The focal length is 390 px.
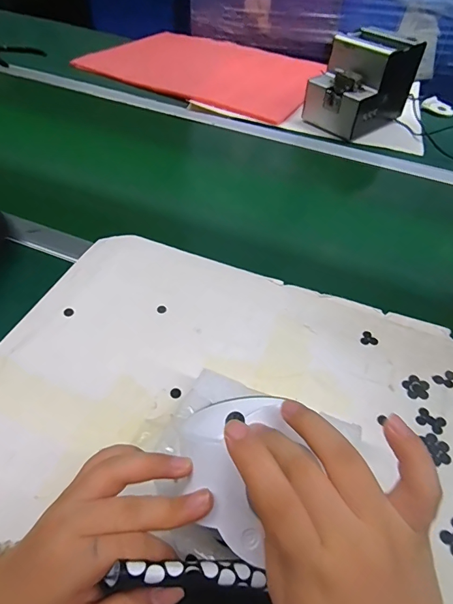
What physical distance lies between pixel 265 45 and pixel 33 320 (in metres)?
1.002

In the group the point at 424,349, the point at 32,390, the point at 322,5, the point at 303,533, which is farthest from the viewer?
the point at 322,5

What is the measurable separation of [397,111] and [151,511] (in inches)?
35.55

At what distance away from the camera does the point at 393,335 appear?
434 mm

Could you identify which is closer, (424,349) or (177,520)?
(177,520)

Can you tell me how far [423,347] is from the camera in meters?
0.428

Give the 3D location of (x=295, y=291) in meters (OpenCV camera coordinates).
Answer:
(0.083, -0.012, 0.475)

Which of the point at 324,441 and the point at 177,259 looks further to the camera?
the point at 177,259

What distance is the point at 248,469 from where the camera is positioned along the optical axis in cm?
16.4

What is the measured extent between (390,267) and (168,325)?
127.2 cm

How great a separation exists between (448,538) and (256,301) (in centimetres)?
28.1

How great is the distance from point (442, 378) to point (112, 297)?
1.205 feet

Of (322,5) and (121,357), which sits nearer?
(121,357)

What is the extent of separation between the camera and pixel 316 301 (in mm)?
466

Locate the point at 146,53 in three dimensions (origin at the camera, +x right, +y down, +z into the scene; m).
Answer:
(-0.210, -0.655, 1.033)

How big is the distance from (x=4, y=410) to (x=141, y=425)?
0.417ft

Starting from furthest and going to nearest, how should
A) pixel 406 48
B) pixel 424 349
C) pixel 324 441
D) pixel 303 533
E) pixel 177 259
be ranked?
1. pixel 406 48
2. pixel 177 259
3. pixel 424 349
4. pixel 324 441
5. pixel 303 533

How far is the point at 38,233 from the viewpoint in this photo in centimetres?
52.7

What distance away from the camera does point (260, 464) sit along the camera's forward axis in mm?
164

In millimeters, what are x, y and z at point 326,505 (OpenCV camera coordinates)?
(43, 87, 168)

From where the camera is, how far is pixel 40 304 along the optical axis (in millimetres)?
440

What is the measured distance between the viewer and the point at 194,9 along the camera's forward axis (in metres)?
1.074

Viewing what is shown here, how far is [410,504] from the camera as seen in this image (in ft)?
0.551
